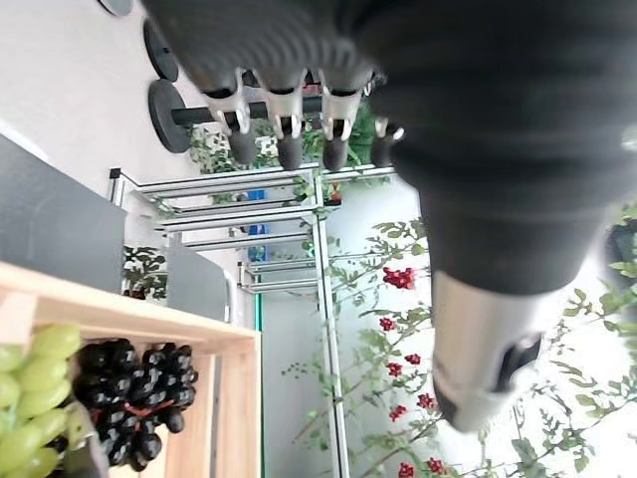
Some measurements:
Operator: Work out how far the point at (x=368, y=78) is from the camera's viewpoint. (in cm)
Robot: It's about 11 centimetres away.
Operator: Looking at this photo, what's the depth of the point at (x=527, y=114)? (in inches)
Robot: About 2 inches.
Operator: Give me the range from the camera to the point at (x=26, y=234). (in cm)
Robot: It's roughly 27 centimetres from the lens.
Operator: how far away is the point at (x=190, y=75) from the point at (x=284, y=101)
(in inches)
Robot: roughly 2 inches
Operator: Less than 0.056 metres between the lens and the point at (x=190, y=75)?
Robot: No.
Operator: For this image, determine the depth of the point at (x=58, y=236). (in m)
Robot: Estimated at 0.30 metres.
